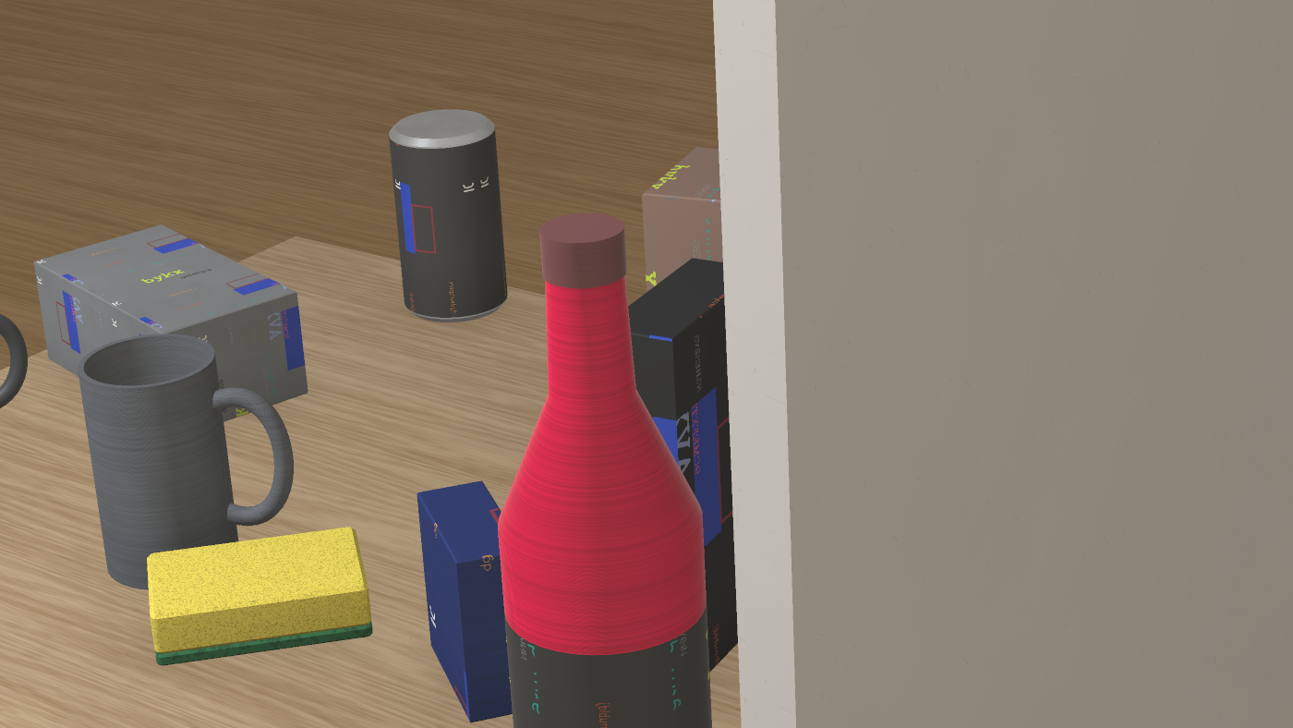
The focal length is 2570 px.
closer one? the mug located at (168,450) / the surface at (94,23)
the mug located at (168,450)
For the log: distance between the can located at (449,214) and the box located at (466,595)?
roughly 48 centimetres
Say how much deeper the can located at (449,214) sits than the box located at (466,595).
roughly 44 centimetres
Say the depth of the surface at (494,628).
roughly 116 centimetres
Please estimate how far the mug located at (168,450) lies from the surface at (701,626).
roughly 42 centimetres
